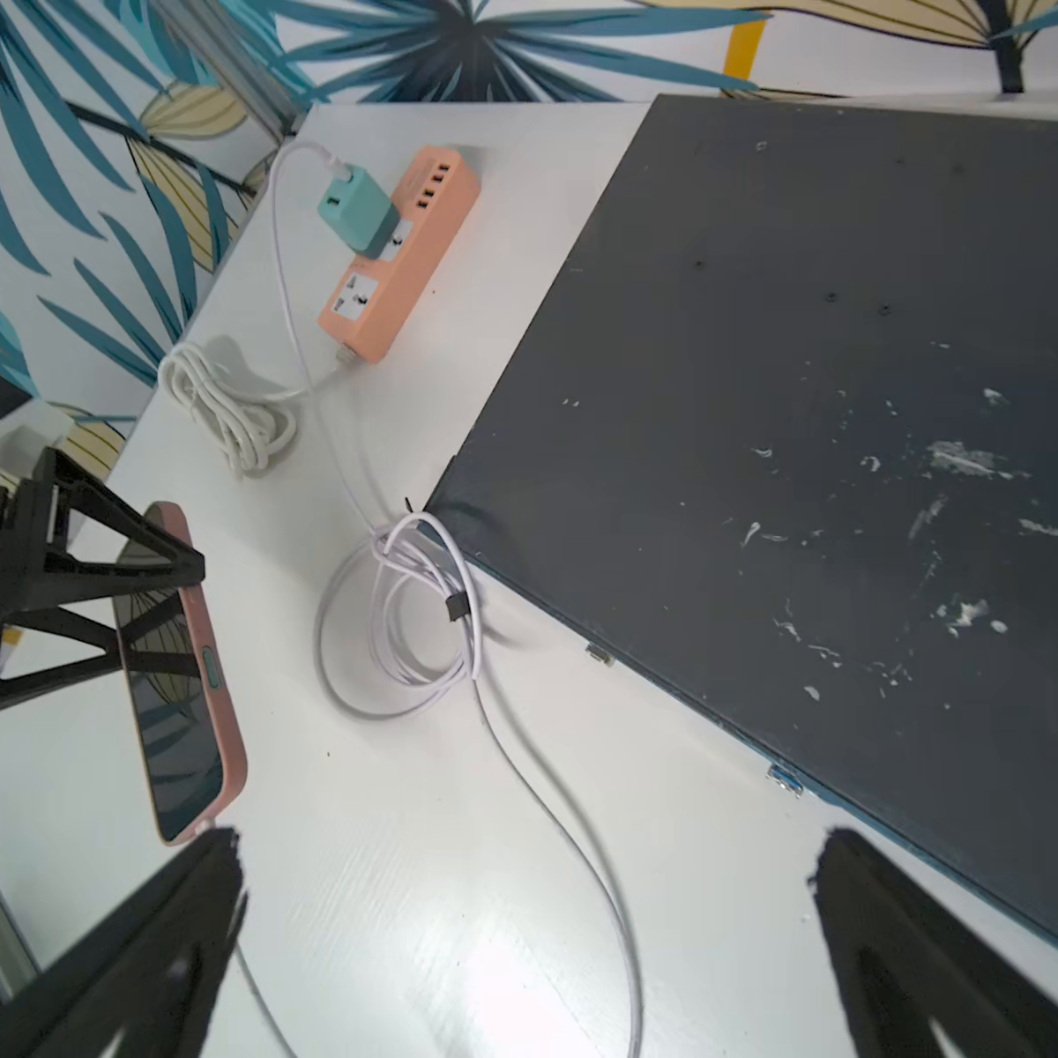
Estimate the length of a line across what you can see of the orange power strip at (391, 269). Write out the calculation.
Actual size ~ 15.9 cm
Edges: (345, 347), (460, 155)
Apparent size = sqrt((460 - 345)**2 + (347 - 155)**2) = 224 px
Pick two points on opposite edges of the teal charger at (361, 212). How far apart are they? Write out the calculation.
Actual size ~ 4.5 cm
Edges: (338, 236), (383, 191)
Apparent size = sqrt((383 - 338)**2 + (236 - 191)**2) = 64 px
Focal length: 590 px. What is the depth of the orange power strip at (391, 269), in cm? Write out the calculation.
Distance = focal length * actual size / apparent size = 590 * 15.9 / 224 = 41.9 cm
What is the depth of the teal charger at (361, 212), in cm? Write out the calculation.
Distance = focal length * actual size / apparent size = 590 * 4.5 / 64 = 41.5 cm
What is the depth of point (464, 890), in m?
0.310
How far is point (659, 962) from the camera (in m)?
0.266
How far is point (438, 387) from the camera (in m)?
0.427
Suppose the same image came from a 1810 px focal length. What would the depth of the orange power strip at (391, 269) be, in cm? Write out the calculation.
Distance = focal length * actual size / apparent size = 1810 * 15.9 / 224 = 128.5 cm
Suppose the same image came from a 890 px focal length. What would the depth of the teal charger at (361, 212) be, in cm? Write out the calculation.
Distance = focal length * actual size / apparent size = 890 * 4.5 / 64 = 62.6 cm
